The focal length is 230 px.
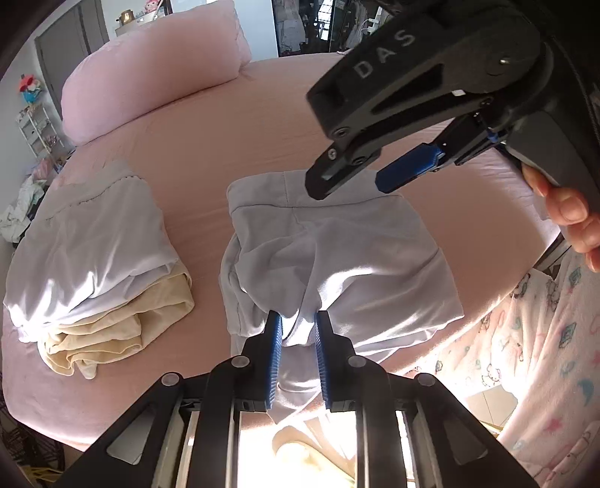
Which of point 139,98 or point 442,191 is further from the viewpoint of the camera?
point 139,98

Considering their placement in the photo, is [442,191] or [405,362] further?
[442,191]

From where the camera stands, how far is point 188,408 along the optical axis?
0.202 feet

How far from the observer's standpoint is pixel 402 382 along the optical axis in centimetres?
6.8

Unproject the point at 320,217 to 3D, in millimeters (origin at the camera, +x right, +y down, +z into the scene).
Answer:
(18, -30, 173)

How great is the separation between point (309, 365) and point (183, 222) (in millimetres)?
221

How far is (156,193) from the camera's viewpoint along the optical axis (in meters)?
0.30

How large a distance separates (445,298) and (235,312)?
15.8cm

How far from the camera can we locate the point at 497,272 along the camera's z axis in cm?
18.7

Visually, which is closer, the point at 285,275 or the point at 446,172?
the point at 285,275

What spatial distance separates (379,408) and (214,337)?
0.535ft

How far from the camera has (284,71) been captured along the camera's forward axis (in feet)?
2.07

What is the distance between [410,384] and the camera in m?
0.07

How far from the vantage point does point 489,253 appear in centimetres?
20.1

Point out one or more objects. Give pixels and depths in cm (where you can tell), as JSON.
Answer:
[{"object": "pale grey garment", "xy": [338, 256]}, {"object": "pink pillow", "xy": [157, 72]}, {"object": "pink bed", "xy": [233, 149], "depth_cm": 33.9}]

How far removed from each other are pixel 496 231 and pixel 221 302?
1.083ft

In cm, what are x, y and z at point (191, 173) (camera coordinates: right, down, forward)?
(-16.1, -12.9, 31.6)

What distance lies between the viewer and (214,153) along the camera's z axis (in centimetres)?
33.9
